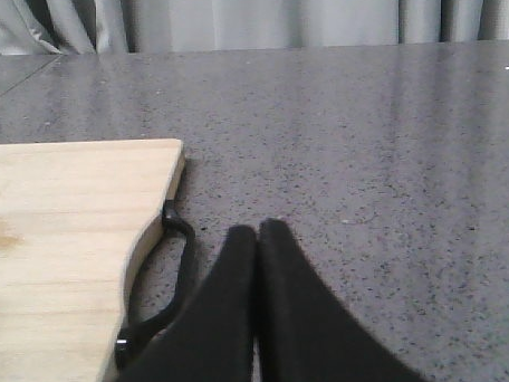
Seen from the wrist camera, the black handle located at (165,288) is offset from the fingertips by 4.5 centimeters left.
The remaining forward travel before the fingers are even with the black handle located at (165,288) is 12.0 centimeters.
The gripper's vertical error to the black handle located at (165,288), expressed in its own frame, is 10.0 centimeters down.
